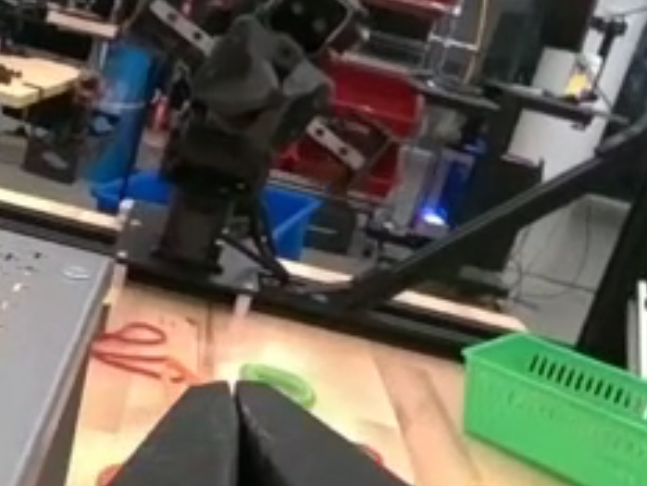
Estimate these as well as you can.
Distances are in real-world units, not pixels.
From the point at (x=387, y=6) to the point at (x=237, y=309) it is 144.6 in.
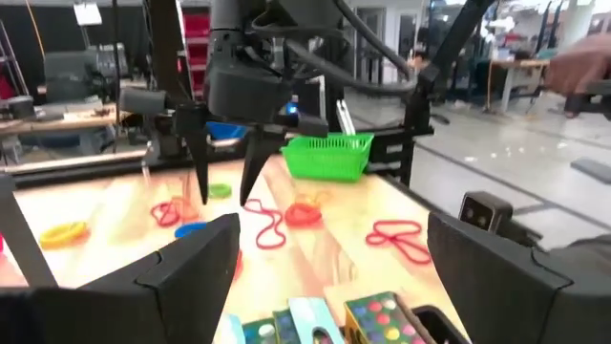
From the point at (x=331, y=117) to the point at (x=53, y=75) it is 103.2 in.
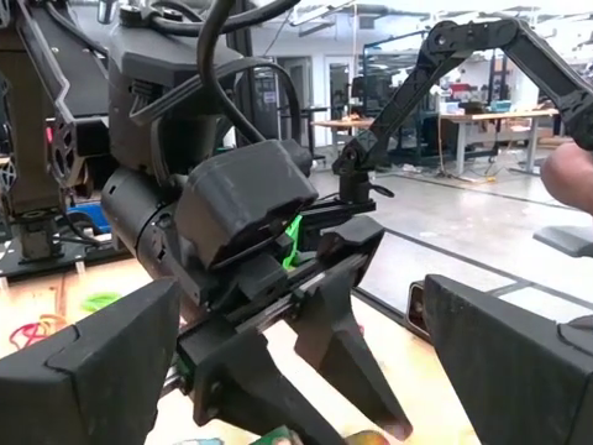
From the point at (x=40, y=142) to the point at (x=0, y=312) it is 8.8 in.
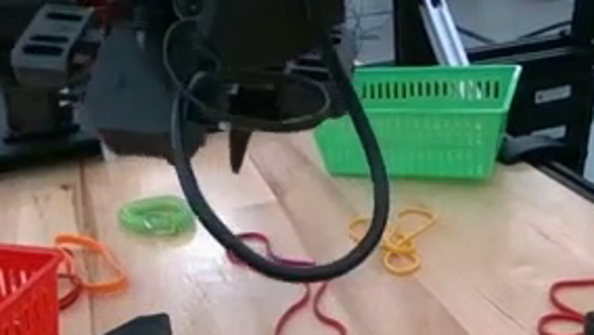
From the point at (x=170, y=220) to the point at (x=295, y=218) it is 3.5 in.
